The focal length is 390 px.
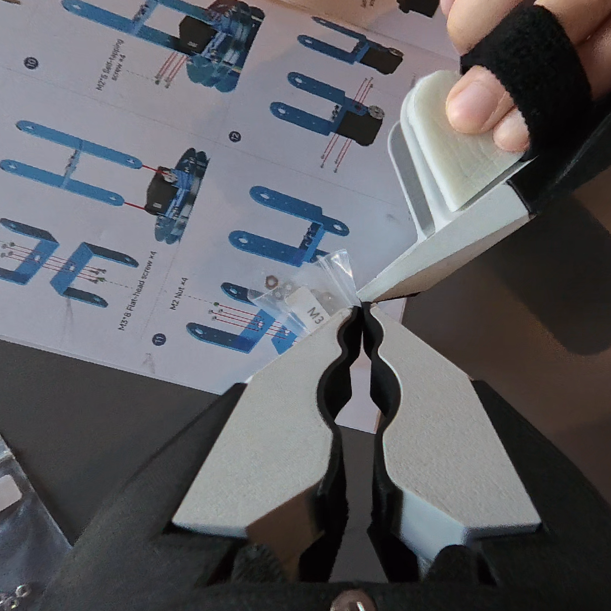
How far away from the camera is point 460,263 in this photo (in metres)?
0.137

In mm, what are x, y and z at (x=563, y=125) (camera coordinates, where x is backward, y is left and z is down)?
(-116, -80, -55)

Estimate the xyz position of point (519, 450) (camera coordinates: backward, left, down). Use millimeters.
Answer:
(-69, -42, 29)

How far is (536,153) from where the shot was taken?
0.399ft

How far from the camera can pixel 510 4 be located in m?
0.131

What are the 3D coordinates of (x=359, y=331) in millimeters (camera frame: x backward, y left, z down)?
(-128, -19, 9)

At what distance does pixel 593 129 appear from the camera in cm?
11.3

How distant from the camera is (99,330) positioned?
0.559 feet

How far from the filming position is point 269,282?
0.178 m

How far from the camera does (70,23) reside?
203 millimetres

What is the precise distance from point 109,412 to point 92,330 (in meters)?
0.034

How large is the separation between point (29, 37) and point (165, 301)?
12.9cm

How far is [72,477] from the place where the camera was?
0.500 ft

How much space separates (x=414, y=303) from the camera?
0.176 meters

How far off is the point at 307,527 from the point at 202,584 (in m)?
0.020
